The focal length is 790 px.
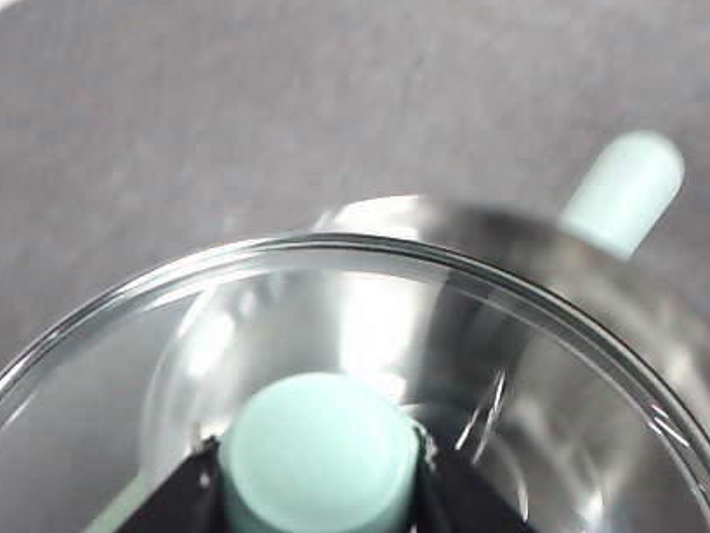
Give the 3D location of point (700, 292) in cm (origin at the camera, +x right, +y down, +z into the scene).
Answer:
(17.5, 1.3, 40.9)

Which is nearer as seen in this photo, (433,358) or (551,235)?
(433,358)

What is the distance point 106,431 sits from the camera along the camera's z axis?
0.174m

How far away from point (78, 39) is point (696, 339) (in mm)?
460

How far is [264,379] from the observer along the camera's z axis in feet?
0.609

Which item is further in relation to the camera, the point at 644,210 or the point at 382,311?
the point at 644,210

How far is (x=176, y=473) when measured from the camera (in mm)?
105

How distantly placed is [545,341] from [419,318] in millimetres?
29

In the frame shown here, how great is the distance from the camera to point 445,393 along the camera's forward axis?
7.33 inches

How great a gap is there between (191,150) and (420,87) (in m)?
0.153

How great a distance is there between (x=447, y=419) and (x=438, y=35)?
412 millimetres

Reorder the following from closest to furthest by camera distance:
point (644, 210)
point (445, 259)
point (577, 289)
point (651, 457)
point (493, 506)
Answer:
point (493, 506) < point (651, 457) < point (445, 259) < point (577, 289) < point (644, 210)

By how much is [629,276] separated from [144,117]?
0.344 m

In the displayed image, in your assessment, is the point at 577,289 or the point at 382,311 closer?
the point at 382,311

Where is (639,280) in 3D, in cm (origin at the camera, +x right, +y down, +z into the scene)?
(8.3, 0.4, 23.5)

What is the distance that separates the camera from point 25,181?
0.452 meters

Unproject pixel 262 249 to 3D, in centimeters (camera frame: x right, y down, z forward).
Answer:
(-2.2, -0.4, 18.7)

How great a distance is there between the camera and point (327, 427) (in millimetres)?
112

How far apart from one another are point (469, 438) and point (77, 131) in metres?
0.377

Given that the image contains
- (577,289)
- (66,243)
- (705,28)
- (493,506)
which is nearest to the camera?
(493,506)

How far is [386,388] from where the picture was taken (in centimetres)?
18.8

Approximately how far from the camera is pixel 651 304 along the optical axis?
9.03 inches

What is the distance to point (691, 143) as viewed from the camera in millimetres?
479
